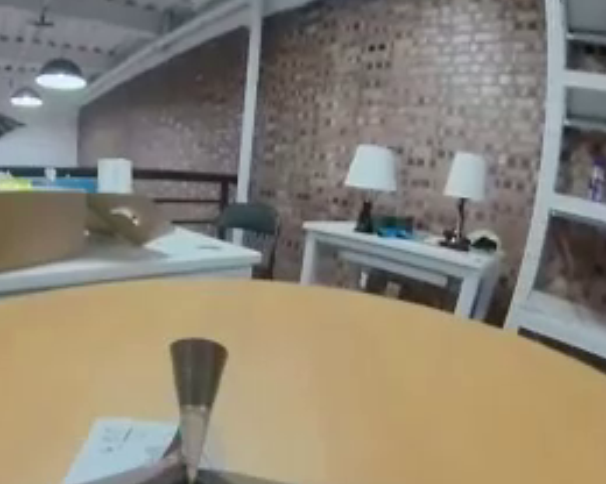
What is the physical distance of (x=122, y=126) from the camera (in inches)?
163.32

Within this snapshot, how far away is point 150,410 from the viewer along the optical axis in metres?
0.23

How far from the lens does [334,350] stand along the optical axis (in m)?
0.40

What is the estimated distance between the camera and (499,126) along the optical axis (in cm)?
174.2

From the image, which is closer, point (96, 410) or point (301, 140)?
point (96, 410)

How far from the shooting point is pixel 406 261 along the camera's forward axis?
140.8 cm

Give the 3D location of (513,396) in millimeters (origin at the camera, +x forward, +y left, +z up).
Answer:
(360, -240, -160)

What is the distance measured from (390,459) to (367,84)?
2.27m

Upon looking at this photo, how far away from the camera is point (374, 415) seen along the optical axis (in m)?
0.29

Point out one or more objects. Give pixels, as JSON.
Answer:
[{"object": "thin little sachet", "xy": [194, 373]}]

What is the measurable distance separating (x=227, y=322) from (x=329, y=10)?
250.5 cm

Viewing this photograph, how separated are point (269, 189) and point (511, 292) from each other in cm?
179.4

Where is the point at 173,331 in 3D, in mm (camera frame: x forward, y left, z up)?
(371, 145, -102)

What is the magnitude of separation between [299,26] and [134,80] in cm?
256.5

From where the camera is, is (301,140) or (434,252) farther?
(301,140)

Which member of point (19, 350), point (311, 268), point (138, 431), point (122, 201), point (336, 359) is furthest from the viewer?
point (311, 268)

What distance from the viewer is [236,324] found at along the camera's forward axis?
0.43 metres

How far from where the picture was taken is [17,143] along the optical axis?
375.3 centimetres
